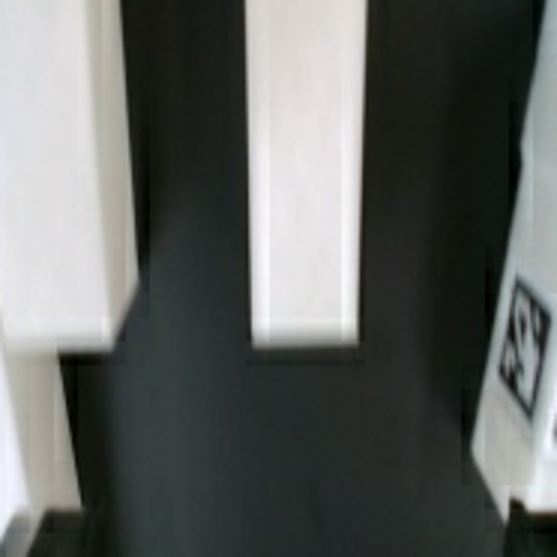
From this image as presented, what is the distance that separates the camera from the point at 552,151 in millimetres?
145

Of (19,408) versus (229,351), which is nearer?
(19,408)

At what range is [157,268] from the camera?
164 mm

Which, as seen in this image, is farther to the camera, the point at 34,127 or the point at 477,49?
the point at 477,49

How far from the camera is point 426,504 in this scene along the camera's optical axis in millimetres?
183

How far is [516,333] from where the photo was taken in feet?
0.515

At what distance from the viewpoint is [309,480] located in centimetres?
18.0

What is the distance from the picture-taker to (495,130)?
15.8 centimetres

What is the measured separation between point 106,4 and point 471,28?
0.112 meters

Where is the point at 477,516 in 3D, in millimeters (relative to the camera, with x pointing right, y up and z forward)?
(77, -52, 184)

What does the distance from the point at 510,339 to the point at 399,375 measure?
0.037 m

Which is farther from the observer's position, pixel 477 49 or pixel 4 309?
pixel 477 49

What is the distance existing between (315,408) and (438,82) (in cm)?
7.6

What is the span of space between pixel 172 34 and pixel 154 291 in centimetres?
4.9

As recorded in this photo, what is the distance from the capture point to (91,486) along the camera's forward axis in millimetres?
178

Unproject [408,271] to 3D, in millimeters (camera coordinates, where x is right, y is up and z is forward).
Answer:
(46, 1, 166)

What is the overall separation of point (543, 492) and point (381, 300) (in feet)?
0.195

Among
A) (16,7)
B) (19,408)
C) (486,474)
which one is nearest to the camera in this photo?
(16,7)

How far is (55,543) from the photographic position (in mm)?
73

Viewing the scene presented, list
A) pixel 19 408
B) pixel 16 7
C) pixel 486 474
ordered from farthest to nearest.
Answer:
pixel 486 474 > pixel 19 408 > pixel 16 7

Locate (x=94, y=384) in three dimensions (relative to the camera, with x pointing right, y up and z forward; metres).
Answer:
(-0.067, -0.022, 0.171)

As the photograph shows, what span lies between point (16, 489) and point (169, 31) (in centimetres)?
9.3

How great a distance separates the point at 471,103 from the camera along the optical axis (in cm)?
15.7
